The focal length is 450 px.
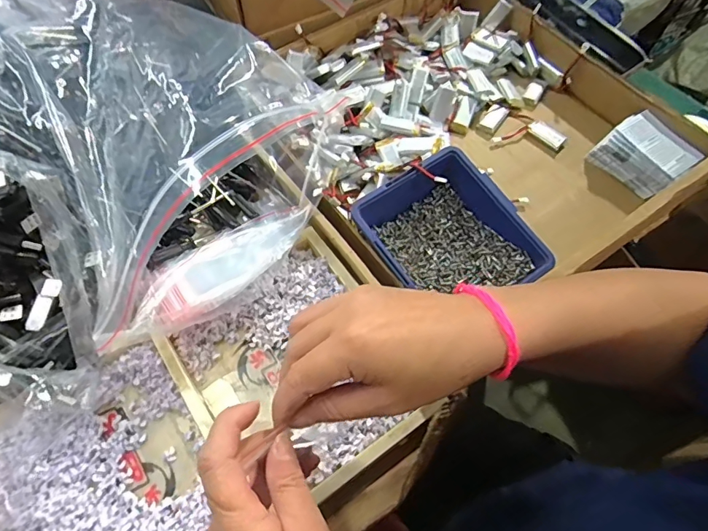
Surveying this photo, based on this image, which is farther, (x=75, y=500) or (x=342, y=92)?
(x=342, y=92)

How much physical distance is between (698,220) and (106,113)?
2.743ft

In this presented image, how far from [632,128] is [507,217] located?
0.184 meters

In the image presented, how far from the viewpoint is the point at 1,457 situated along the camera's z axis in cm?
32.1

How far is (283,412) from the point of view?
0.811ft

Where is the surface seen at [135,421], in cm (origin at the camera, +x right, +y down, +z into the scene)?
(-17.1, 12.3, 35.1)

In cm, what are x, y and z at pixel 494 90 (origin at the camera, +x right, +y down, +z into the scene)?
(16.1, -20.0, 52.2)

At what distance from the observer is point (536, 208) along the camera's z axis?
463mm

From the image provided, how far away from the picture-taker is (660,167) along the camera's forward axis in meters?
0.438

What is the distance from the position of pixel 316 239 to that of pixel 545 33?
0.363m

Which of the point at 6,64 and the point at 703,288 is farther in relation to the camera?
the point at 6,64

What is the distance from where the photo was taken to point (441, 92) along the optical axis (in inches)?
19.25

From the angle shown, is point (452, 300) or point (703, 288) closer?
point (452, 300)

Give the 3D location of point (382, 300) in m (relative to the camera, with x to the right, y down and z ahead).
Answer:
(0.015, 0.019, 0.245)

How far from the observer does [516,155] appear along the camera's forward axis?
0.499 meters

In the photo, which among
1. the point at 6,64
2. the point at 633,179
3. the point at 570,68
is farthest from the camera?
the point at 570,68

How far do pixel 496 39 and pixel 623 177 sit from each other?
0.691ft

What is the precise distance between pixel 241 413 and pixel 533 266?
271 millimetres

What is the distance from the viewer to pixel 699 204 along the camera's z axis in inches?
29.06

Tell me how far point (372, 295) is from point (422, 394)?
0.058m

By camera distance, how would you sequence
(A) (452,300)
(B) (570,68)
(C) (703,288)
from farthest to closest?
1. (B) (570,68)
2. (C) (703,288)
3. (A) (452,300)

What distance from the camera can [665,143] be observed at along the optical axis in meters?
0.456

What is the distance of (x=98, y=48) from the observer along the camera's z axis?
390 millimetres
